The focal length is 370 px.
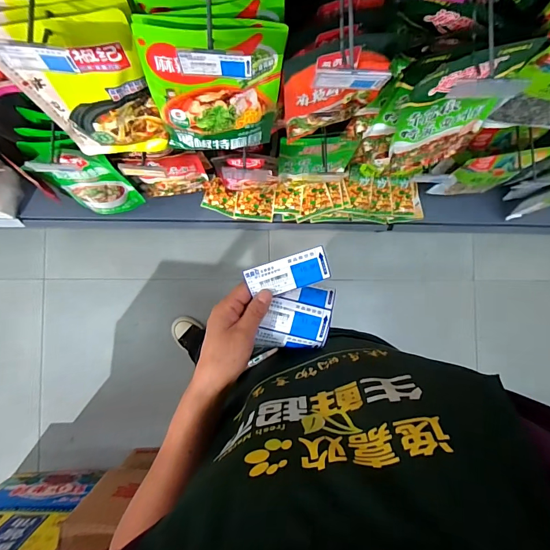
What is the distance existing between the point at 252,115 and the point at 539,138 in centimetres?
84.5

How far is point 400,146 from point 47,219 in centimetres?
105.9

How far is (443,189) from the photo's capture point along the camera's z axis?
1127 millimetres

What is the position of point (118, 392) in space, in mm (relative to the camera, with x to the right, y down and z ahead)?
(-533, 403, 1256)

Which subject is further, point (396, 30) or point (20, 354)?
point (20, 354)

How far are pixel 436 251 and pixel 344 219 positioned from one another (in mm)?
438

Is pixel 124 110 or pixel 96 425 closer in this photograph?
pixel 124 110

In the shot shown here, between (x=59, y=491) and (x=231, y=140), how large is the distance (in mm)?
1082

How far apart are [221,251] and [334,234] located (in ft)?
1.346

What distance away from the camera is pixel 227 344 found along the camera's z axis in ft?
1.214

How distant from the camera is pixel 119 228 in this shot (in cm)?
125.8

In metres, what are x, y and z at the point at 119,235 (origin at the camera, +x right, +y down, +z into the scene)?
(-0.522, -0.131, 1.261)

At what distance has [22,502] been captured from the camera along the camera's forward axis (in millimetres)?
988

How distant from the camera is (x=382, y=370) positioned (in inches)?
12.76

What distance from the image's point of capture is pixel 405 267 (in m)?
1.364

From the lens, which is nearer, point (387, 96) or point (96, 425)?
point (387, 96)

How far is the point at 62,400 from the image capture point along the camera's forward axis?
1188 millimetres

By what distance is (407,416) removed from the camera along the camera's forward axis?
247 mm

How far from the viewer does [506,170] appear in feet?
3.161

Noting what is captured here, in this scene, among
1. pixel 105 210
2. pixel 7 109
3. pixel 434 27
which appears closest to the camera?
pixel 434 27

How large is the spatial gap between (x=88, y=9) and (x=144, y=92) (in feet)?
0.453

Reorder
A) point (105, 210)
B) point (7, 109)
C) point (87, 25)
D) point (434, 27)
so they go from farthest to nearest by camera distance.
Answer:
point (105, 210) → point (7, 109) → point (434, 27) → point (87, 25)

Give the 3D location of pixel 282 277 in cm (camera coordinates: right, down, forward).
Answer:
(0.8, 0.3, 39.5)
